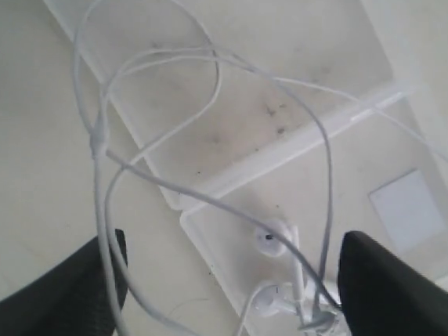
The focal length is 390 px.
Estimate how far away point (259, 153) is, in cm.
16.7
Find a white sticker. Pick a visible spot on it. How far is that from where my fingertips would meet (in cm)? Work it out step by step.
Where the fingertips would meet: at (231, 253), depth ≈ 12.0 cm
White sticker: at (406, 210), depth ≈ 17.5 cm
Ahead = object depth - fingertip depth = 17.5 - 12.0 = 5.5 cm
Right of the fingertips ≈ 7.9 cm
Down from the fingertips ≈ -0.5 cm
Straight-line distance = sqrt(ahead^2 + right^2 + down^2) = sqrt(5.5^2 + 7.9^2 + (-0.5)^2) = 9.6 cm
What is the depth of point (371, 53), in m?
0.164
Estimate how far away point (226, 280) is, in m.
0.174
